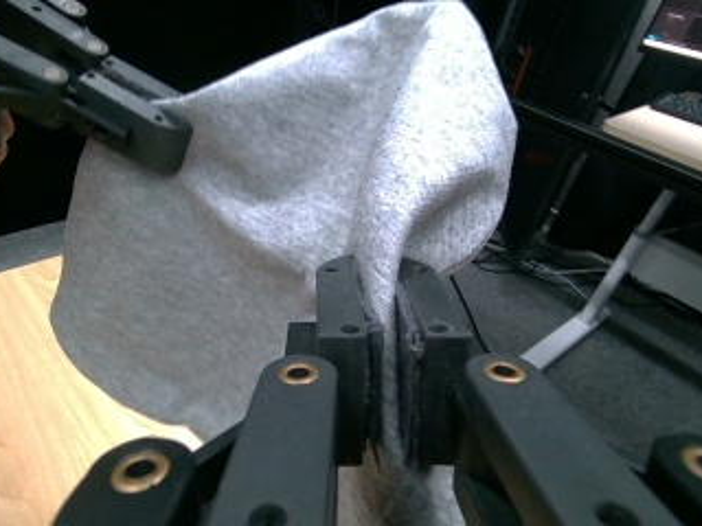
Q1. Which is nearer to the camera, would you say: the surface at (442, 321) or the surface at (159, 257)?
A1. the surface at (442, 321)

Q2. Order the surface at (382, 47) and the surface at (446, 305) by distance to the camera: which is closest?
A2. the surface at (446, 305)

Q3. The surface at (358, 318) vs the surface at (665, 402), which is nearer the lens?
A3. the surface at (358, 318)

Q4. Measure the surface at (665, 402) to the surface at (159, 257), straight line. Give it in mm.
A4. approx. 1658 mm

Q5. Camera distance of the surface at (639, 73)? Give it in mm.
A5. approx. 1438 mm

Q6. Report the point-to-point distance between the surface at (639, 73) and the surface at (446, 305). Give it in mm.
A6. approx. 1689 mm

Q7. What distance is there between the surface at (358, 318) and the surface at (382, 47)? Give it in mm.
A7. approx. 90 mm

